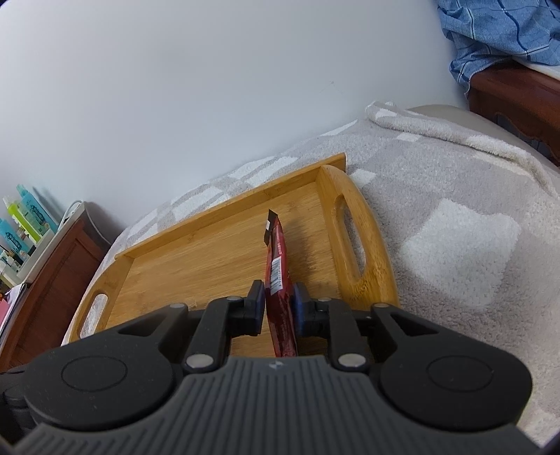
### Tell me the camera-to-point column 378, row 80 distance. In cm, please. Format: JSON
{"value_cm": 41.6}

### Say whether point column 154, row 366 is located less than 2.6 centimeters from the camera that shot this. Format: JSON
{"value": false}

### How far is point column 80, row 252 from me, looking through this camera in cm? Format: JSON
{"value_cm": 52.9}

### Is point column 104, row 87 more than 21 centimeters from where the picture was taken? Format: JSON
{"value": true}

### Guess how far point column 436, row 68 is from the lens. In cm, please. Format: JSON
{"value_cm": 37.9}

